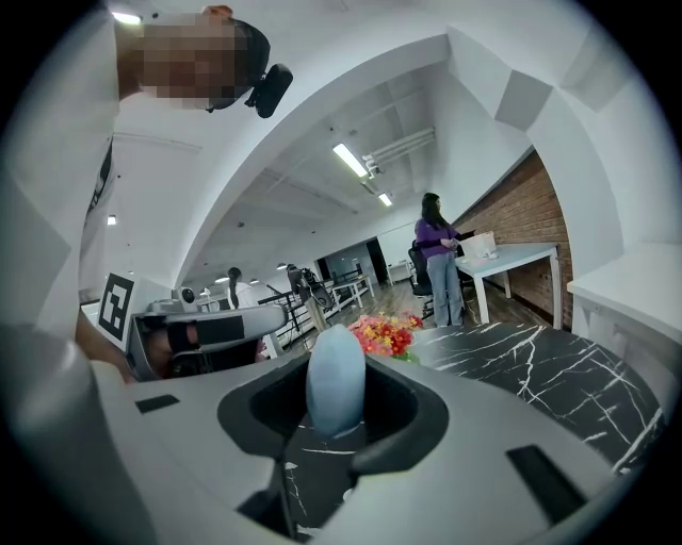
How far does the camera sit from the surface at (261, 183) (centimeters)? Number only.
276.2
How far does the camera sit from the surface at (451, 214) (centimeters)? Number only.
324.3
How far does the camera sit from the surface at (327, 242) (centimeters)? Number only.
558.2
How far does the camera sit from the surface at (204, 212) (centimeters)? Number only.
151.6
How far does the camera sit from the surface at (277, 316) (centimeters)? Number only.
13.8
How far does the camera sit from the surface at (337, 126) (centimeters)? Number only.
197.1
